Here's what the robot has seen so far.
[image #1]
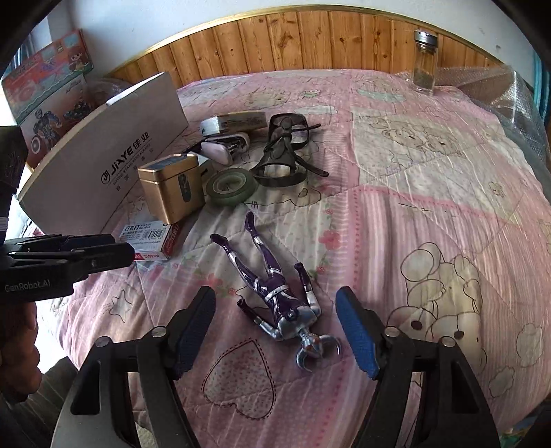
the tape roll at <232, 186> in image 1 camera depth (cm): 20.7
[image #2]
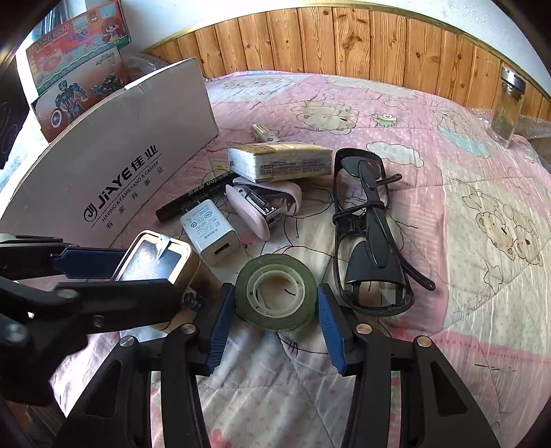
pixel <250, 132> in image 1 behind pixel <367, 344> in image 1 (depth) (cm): 19.9
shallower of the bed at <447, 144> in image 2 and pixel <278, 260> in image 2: pixel <278, 260> in image 2
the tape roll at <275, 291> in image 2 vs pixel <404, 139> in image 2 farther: pixel <404, 139> in image 2
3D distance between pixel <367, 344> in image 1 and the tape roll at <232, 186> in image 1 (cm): 18.2
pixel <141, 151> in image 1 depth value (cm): 25.0
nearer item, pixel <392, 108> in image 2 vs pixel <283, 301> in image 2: pixel <283, 301> in image 2
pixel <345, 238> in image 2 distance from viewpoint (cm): 14.5
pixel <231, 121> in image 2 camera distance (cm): 29.2
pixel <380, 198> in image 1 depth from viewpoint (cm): 17.2
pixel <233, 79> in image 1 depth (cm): 53.1
